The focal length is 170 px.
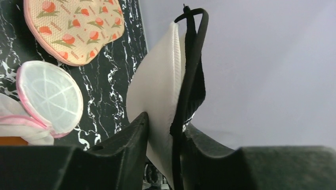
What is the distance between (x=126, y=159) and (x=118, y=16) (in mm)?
559

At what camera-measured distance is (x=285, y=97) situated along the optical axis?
583mm

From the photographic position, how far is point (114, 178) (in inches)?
2.19

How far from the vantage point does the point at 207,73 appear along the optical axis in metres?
0.695

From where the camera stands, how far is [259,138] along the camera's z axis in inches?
25.30

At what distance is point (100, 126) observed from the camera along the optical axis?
0.476m

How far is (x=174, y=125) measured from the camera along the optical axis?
0.110 meters

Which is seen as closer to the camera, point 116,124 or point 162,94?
point 162,94

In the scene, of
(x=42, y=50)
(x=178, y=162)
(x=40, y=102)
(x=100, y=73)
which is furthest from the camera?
(x=100, y=73)

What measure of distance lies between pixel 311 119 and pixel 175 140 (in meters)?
0.659

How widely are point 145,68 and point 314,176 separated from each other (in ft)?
0.426

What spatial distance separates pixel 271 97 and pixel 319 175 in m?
0.669

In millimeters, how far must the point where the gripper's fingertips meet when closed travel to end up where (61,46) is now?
320

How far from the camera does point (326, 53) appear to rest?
514 mm

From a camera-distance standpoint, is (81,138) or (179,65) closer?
(179,65)

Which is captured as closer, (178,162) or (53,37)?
(178,162)

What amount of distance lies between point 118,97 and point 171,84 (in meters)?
0.466

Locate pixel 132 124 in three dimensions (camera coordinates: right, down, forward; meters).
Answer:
(-0.021, 0.019, 0.114)

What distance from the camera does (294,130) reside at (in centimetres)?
58.8

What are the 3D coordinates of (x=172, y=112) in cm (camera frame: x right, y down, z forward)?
(0.5, 1.1, 11.3)

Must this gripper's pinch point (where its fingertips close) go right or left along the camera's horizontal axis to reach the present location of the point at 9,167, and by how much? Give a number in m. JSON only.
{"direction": "left", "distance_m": 0.026}

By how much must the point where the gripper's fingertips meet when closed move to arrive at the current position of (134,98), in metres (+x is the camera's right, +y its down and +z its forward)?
(-0.025, -0.016, 0.008)

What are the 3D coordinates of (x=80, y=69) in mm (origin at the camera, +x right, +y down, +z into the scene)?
(-221, -71, 445)

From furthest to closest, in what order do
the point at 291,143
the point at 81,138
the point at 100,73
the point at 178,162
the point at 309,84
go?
1. the point at 291,143
2. the point at 309,84
3. the point at 100,73
4. the point at 81,138
5. the point at 178,162

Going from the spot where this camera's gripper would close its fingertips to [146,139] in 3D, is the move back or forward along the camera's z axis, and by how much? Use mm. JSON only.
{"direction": "back", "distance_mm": 28}

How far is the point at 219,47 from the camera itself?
2.165 feet

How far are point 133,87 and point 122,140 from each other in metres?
0.080
